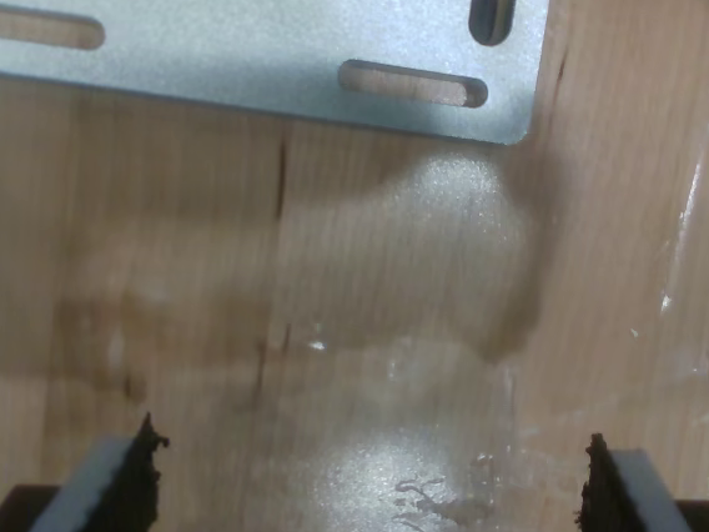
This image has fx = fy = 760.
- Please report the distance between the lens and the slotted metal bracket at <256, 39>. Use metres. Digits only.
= 0.158
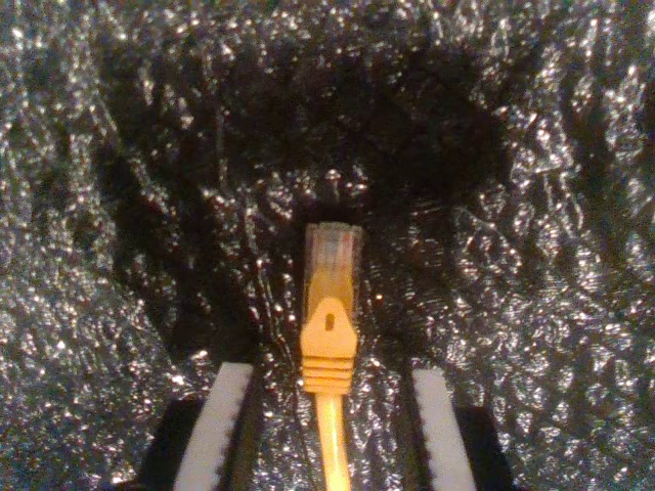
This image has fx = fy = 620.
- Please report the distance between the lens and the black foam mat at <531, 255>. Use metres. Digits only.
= 0.141
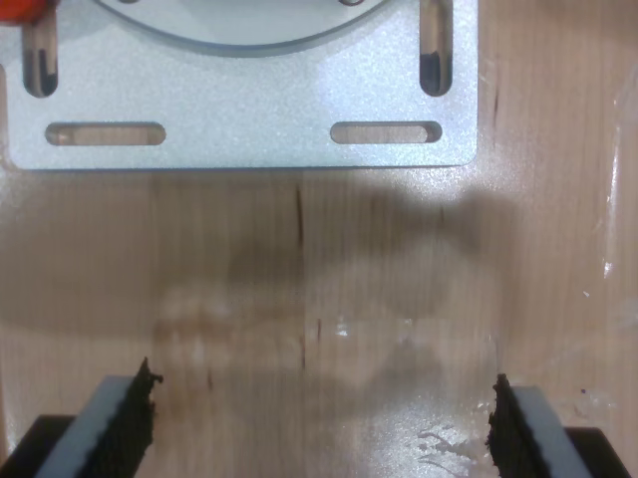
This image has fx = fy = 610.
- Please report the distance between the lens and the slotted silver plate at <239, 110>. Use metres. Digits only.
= 0.174
